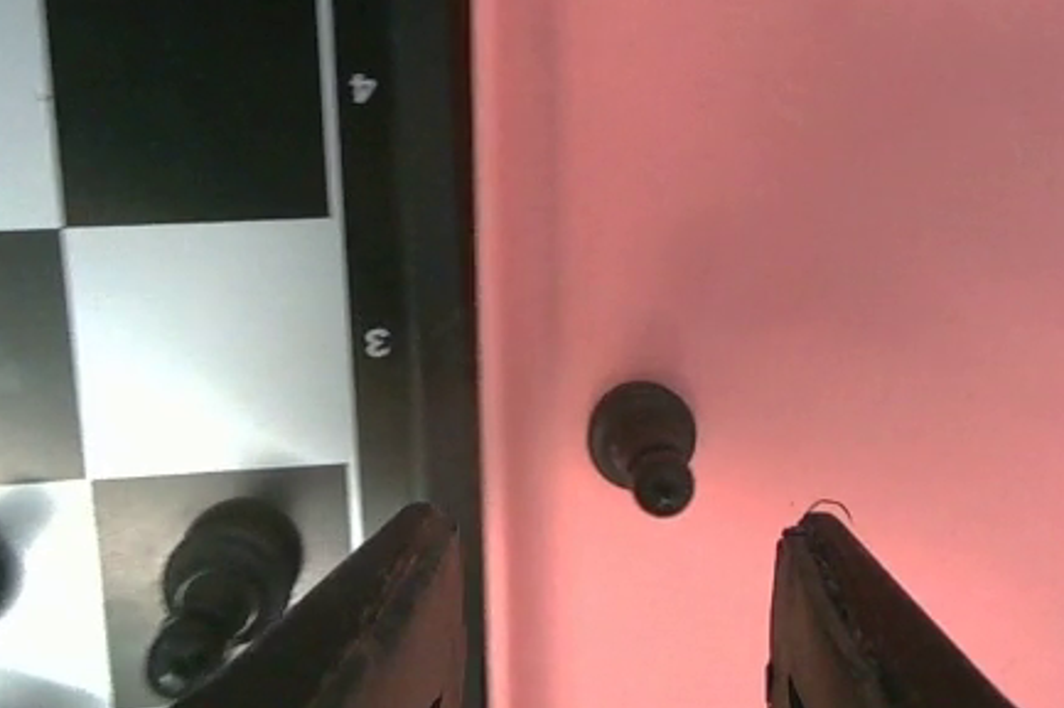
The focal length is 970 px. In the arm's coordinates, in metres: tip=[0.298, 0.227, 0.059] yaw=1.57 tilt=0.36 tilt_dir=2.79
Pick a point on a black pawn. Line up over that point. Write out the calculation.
Black pawn: at (232, 571)
Spot straight below the gripper: (596, 445)
Error right in the picture ≈ -0.046 m
Error up in the picture ≈ -0.011 m
Picture right, in the arm's axes = (cos(yaw), sin(yaw)) = (cos(1.57), sin(1.57)) = (0.001, 1.000)
Picture up, in the arm's axes = (-sin(yaw), cos(yaw)) = (-1.000, 0.001)
Move = error right × picture right + error up × picture up = -0.046 × (0.001, 1.000) + (-0.011) × (-1.000, 0.001) = (0.011, -0.046) m
New position = tip + move = (0.298, 0.227) + (0.011, -0.046) = (0.309, 0.181) m
Length of the move = √(0.011² + (-0.046)²) = 0.047 m
Lined up before moving (within 0.02 m)? 0.047 ≥ 0.02, so no
